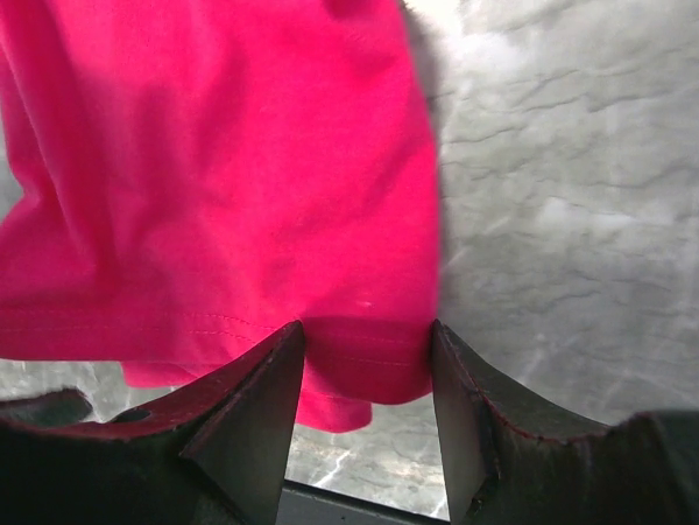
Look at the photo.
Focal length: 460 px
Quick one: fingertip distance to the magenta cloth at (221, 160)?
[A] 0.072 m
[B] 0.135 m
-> [A] 0.072 m
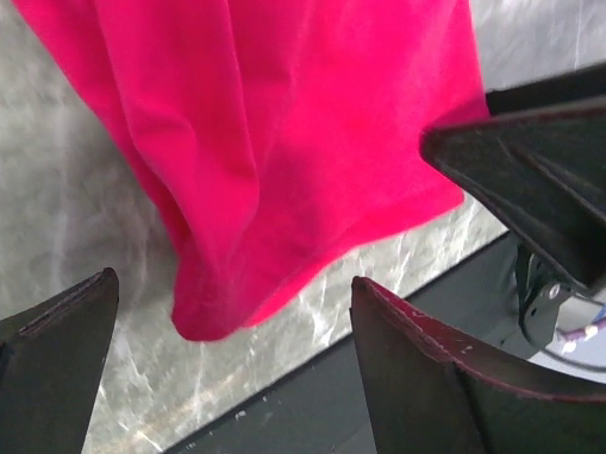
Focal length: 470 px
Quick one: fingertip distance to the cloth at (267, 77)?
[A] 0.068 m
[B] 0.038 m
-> [A] 0.068 m
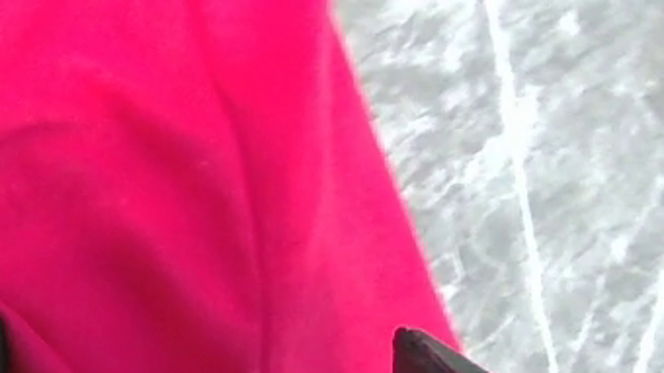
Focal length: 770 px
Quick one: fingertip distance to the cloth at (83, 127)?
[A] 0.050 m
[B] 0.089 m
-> [A] 0.050 m
